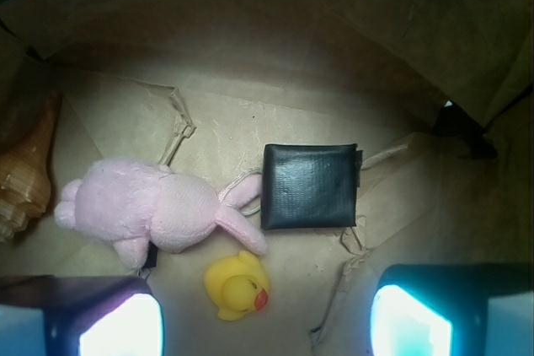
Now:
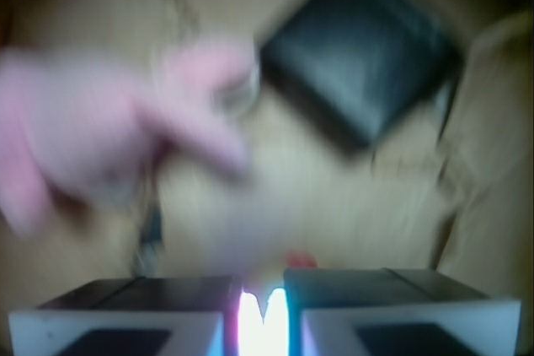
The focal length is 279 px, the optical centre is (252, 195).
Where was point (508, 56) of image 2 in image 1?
[396, 162]
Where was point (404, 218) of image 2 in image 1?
[317, 264]
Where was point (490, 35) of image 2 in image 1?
[384, 148]
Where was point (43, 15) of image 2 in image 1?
[88, 103]
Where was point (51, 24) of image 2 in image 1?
[94, 111]
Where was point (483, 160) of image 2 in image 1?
[371, 229]
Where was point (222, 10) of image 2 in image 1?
[211, 120]
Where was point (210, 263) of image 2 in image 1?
[187, 283]
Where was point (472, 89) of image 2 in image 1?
[367, 183]
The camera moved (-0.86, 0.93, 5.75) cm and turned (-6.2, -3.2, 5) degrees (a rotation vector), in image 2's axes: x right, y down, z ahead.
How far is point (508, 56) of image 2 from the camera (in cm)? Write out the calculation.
In image 1: (396, 162)
Lens distortion: too large to triangulate
Depth ≈ 9.4 cm
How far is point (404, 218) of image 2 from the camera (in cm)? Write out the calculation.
In image 1: (317, 264)
Lens distortion: small
With the camera's turn undone = (317, 264) rotated by (6.2, 3.2, -5) degrees = (337, 227)
Shift in x = 337 − 404 = -67 px
Pixels from centre = 337 − 252 = 85 px
Depth = (focal length × move right − pixels from centre × move ahead) ÷ shift = (279 × (-0.86) − 85 × 5.75) ÷ (-67) = (-239.94 − 488.75) ÷ (-67) = -728.69 ÷ (-67) = 10.9 cm
